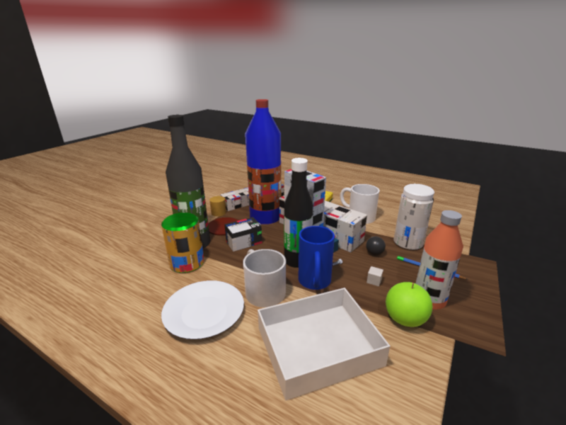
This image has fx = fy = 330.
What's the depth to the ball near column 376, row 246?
0.725 metres
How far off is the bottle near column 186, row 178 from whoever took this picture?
0.686 metres
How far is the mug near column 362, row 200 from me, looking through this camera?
0.849 metres
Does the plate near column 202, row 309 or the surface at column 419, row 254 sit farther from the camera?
the surface at column 419, row 254
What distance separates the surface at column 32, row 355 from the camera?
1.415 metres
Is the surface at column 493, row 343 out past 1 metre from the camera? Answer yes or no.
no
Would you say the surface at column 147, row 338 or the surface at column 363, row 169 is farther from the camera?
the surface at column 363, row 169
